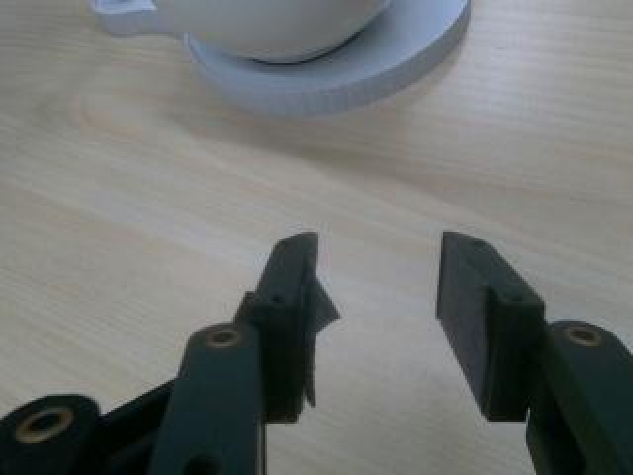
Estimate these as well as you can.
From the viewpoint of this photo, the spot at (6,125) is 276 mm away.
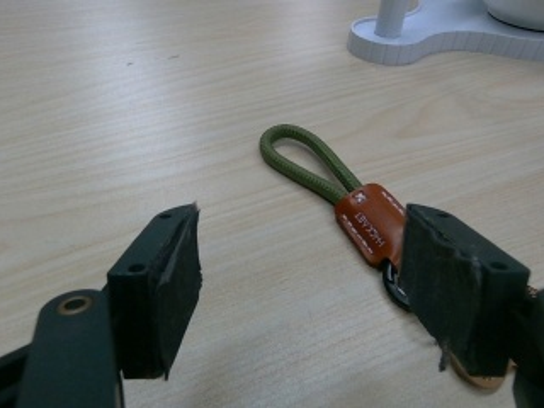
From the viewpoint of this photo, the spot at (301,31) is 319 mm away.
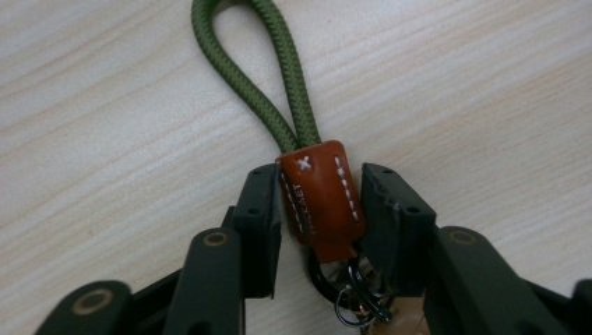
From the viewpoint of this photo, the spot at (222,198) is 110 mm away.
